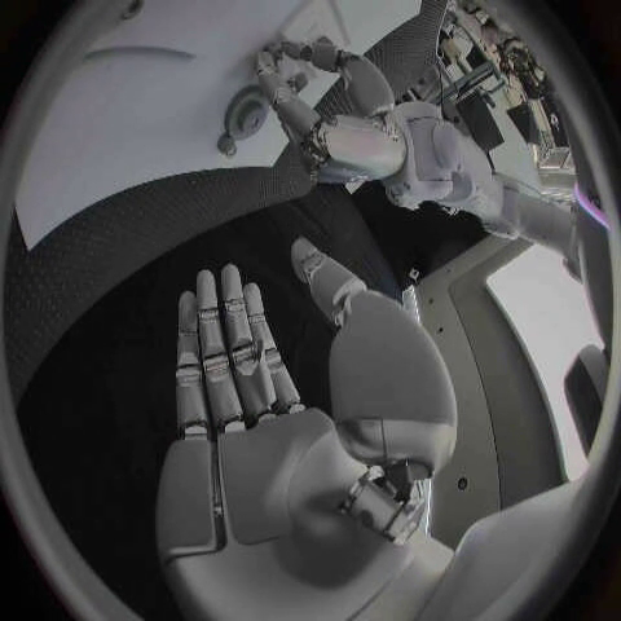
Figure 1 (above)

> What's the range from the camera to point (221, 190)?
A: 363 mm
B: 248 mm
B
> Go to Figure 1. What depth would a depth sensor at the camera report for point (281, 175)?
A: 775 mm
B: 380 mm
B
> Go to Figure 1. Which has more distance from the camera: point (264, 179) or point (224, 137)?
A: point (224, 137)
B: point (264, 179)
B
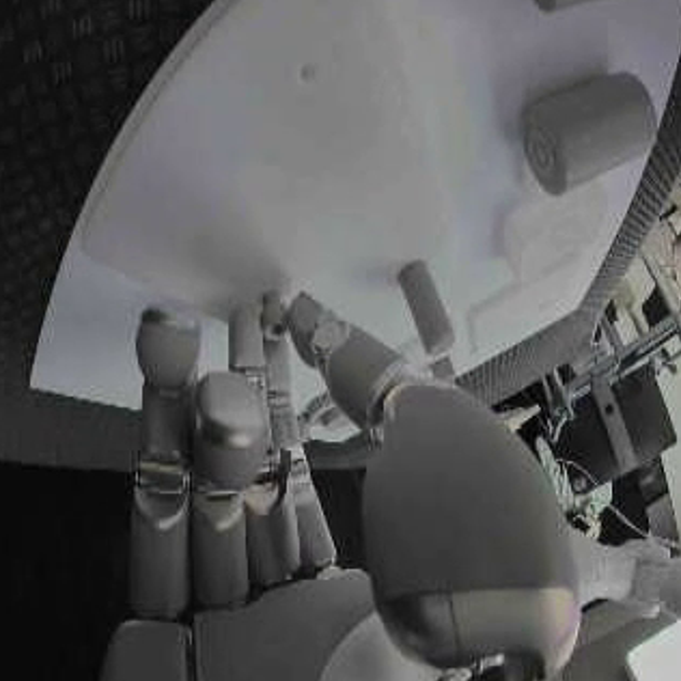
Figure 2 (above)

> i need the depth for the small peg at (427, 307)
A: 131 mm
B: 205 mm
A
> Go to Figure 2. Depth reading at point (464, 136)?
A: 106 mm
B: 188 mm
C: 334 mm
A
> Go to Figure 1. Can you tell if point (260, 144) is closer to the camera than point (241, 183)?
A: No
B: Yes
B
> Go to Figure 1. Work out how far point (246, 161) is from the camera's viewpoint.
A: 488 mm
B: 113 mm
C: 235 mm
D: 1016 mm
C
